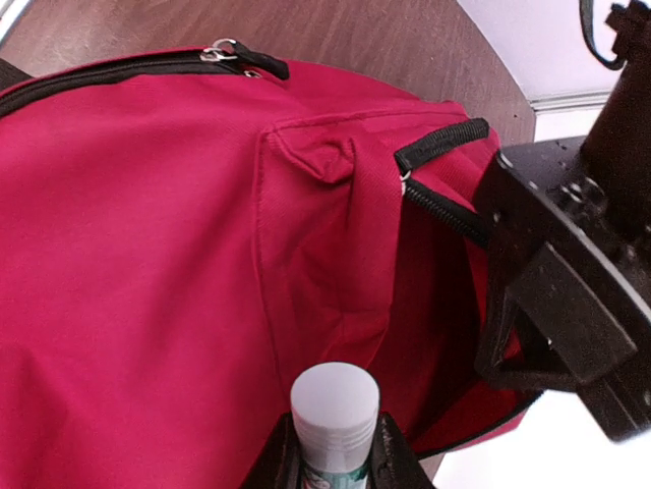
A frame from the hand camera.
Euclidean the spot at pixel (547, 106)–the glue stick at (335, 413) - 0.76m
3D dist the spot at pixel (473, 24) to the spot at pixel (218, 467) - 0.62m
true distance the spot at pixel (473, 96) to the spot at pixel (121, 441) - 0.54m
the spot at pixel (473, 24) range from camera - 0.44m
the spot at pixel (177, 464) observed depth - 0.14m
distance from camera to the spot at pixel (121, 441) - 0.13m
